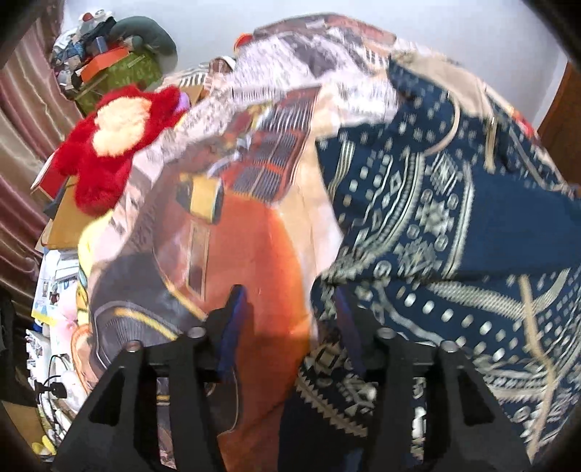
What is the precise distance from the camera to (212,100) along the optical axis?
11.02 inches

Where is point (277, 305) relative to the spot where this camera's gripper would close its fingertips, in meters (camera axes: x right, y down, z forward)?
(-0.010, 0.020, 0.035)

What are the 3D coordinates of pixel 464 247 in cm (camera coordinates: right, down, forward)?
(16.4, 1.2, 16.5)

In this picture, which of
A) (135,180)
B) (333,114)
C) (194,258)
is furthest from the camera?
(333,114)

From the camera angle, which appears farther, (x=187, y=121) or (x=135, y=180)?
(x=187, y=121)

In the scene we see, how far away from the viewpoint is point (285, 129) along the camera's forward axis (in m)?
0.240

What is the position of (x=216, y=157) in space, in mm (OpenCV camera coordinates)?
(-72, -74, 199)

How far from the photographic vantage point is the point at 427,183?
0.203 meters

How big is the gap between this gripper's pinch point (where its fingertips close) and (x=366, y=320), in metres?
0.057

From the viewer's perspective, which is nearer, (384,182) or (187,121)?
(384,182)

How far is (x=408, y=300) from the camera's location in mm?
167

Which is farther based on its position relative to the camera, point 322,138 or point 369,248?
point 322,138

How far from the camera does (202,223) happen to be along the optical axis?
15.5 cm

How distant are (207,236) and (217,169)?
2.71 inches

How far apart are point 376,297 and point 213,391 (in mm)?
148

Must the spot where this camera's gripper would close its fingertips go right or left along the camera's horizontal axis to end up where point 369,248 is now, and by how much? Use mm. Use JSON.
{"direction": "right", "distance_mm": 66}

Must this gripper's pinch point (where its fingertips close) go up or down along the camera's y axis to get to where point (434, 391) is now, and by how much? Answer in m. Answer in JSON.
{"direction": "down", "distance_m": 0.020}

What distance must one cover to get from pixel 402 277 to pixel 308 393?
4.62 inches

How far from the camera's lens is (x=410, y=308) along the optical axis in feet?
0.535

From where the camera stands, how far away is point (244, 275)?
0.518 ft

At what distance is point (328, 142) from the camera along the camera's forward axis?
237mm

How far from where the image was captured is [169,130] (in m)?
0.226

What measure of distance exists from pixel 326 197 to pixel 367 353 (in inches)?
7.13

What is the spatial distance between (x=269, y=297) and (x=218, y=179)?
0.345 ft

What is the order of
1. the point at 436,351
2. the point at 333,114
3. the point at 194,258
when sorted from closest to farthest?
1. the point at 436,351
2. the point at 194,258
3. the point at 333,114

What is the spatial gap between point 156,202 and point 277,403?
7.37 inches

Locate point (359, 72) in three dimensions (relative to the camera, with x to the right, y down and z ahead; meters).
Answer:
(0.137, -0.325, 0.345)
